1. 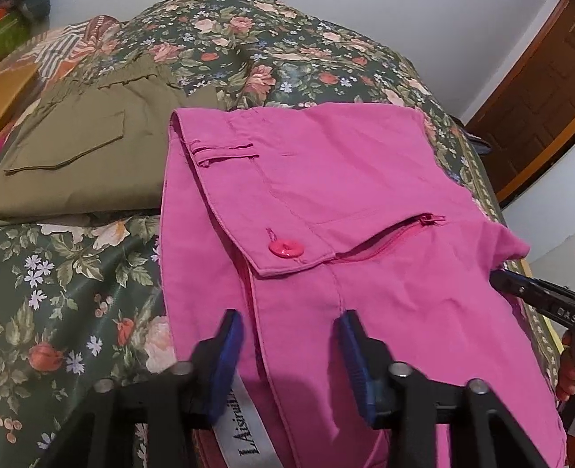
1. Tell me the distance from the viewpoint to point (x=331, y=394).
97 millimetres
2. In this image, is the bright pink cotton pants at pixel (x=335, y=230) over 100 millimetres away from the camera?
yes
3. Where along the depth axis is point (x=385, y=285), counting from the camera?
136 millimetres
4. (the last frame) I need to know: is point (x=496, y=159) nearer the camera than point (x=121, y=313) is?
no
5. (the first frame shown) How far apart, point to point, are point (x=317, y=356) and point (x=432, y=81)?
2184 millimetres
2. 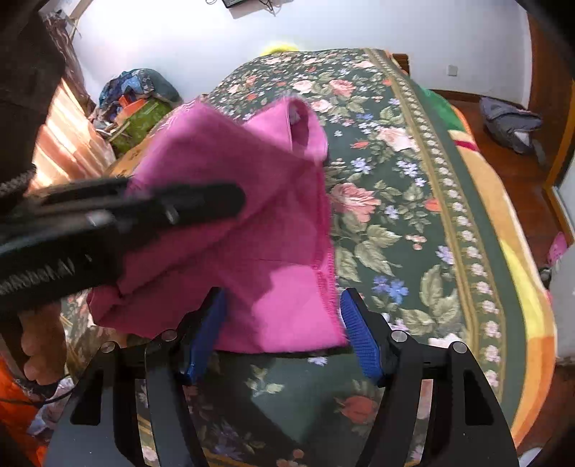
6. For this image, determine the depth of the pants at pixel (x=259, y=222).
144 millimetres
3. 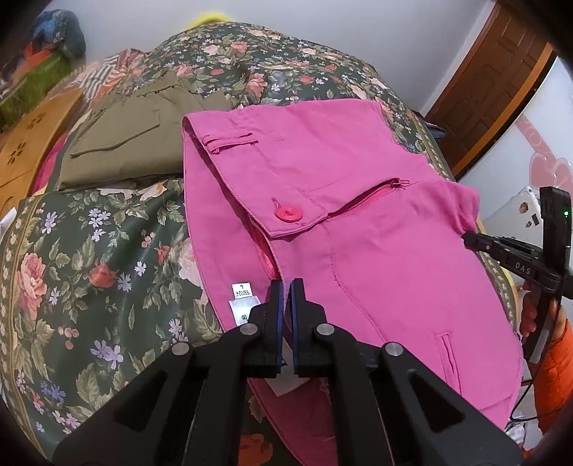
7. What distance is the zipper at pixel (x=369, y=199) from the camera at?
173 millimetres
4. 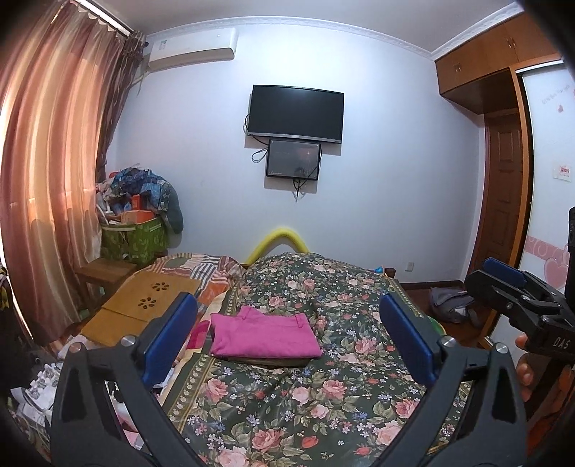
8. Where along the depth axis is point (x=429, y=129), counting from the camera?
1645 millimetres
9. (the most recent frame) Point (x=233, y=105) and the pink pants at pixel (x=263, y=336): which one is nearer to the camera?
the pink pants at pixel (x=263, y=336)
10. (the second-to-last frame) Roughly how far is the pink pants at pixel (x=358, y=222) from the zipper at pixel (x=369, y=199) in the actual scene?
29 millimetres
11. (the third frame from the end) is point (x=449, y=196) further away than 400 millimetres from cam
no
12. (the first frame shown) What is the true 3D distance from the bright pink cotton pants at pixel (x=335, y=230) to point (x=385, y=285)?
41 millimetres
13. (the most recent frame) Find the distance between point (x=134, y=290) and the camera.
744 millimetres
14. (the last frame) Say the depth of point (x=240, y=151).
1665 millimetres
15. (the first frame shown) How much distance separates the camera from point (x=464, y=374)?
113 millimetres
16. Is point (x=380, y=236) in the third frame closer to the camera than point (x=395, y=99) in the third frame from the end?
yes
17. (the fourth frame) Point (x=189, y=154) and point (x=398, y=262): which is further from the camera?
point (x=398, y=262)
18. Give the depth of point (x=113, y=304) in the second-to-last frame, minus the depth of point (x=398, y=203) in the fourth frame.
-1681 millimetres
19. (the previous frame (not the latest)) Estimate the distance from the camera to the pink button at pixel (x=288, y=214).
138 millimetres
